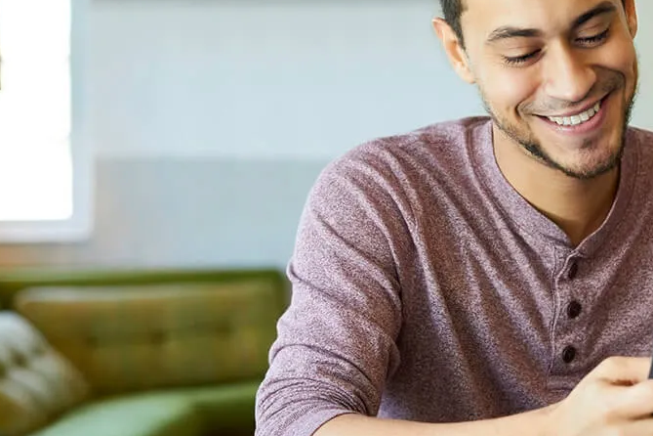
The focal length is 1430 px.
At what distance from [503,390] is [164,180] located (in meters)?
3.92

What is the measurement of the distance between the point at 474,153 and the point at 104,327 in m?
3.22

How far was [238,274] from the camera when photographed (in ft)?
16.9

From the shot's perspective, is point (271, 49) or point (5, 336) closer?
point (5, 336)

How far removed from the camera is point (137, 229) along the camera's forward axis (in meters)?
5.44

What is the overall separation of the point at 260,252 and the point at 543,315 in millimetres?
3864

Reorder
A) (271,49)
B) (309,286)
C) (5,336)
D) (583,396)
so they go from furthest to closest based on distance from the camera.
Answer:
(271,49) → (5,336) → (309,286) → (583,396)

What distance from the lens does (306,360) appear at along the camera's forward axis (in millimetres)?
1455

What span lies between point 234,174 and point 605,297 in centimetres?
388

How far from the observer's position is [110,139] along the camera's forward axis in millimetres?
5426

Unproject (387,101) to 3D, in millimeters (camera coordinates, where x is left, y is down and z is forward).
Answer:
(-232, -439, 5395)

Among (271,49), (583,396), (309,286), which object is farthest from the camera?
(271,49)

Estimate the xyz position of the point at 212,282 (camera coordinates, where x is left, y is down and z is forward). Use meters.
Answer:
(0.40, 0.23, 5.14)

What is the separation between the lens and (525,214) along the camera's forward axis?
164 cm

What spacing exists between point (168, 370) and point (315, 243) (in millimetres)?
3309

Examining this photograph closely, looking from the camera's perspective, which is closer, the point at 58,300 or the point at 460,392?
the point at 460,392

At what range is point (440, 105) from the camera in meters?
5.38

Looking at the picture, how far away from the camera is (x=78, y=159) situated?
215 inches

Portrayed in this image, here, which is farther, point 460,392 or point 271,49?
point 271,49

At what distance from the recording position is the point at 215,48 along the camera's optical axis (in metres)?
5.42

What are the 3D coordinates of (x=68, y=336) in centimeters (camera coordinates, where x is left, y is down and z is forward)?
(83, 39, 474)

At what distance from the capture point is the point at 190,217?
5440 millimetres

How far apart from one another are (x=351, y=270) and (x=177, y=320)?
337 centimetres
